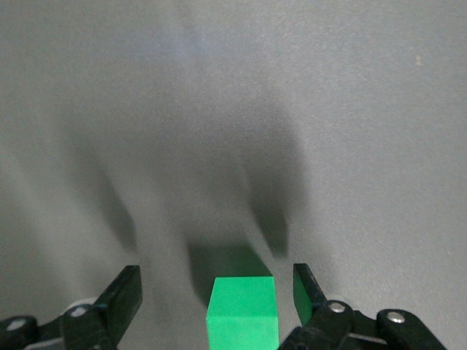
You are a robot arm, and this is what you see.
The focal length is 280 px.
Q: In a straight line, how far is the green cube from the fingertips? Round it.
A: Around 3 centimetres, I'd say.
